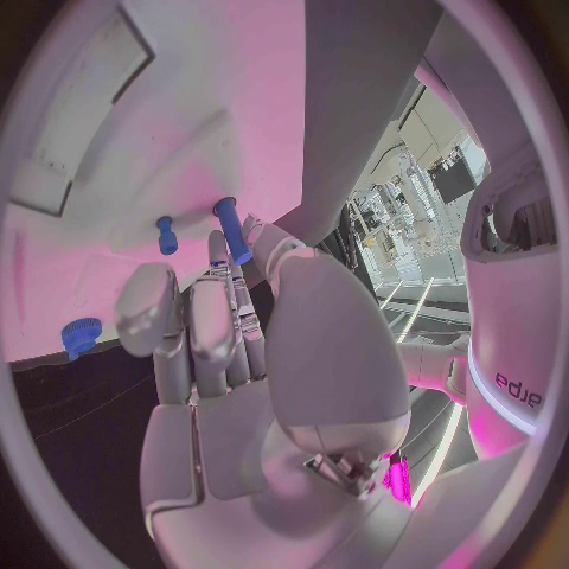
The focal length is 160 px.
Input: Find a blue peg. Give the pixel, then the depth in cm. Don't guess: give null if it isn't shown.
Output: 231,229, 11.7 centimeters
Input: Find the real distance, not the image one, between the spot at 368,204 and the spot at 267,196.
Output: 361.3 centimeters
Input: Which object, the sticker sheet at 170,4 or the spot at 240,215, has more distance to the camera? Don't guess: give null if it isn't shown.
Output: null
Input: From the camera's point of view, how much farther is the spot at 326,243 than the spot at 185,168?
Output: 59.8 centimeters
